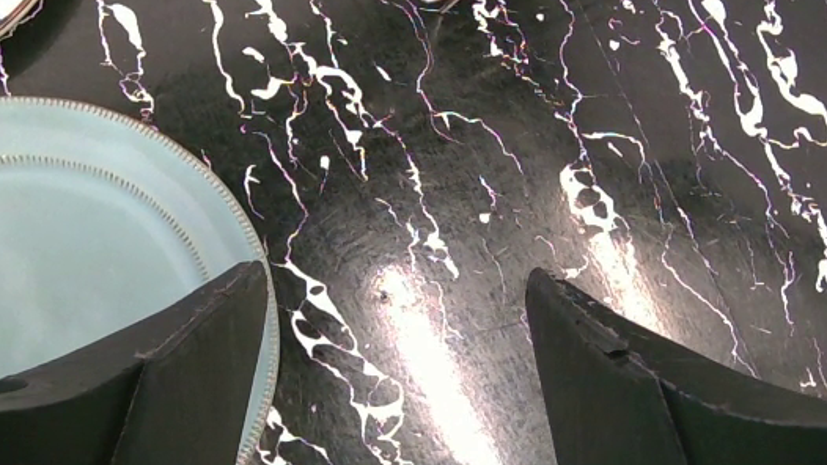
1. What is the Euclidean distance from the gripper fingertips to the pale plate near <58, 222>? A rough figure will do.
0.21 m
